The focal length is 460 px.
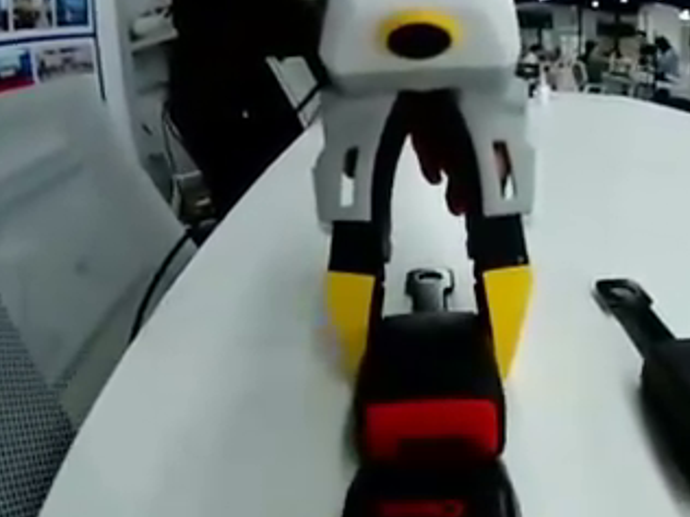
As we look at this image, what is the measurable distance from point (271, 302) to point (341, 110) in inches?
4.95

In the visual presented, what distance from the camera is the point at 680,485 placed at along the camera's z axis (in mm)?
113

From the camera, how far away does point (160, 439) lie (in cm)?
17.8

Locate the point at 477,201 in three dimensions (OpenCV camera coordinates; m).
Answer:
(0.055, -0.025, 0.188)

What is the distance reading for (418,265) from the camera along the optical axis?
11.57 inches

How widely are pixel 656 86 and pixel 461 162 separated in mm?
5983

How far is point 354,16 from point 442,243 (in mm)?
202

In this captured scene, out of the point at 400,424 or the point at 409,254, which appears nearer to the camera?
the point at 400,424

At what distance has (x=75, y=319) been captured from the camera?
26.7 centimetres

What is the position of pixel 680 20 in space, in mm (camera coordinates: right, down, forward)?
(4136, -3437, 4306)

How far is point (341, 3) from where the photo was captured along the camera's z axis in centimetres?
14.4

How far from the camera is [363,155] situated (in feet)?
0.65

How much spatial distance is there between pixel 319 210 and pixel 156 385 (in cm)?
12.0

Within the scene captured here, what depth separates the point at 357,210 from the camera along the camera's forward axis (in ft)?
0.64

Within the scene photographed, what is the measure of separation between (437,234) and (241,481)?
235 millimetres

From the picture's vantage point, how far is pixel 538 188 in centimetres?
42.0

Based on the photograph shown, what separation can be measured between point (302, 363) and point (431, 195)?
0.26m

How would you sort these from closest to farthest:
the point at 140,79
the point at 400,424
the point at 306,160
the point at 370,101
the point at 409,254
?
the point at 400,424 → the point at 370,101 → the point at 409,254 → the point at 306,160 → the point at 140,79

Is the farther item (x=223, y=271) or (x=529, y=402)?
(x=223, y=271)

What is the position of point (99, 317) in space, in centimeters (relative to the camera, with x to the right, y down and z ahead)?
(-17.1, 3.3, 28.4)

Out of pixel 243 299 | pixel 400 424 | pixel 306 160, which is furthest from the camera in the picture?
pixel 306 160

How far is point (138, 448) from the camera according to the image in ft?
0.57

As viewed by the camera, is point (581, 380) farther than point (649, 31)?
No
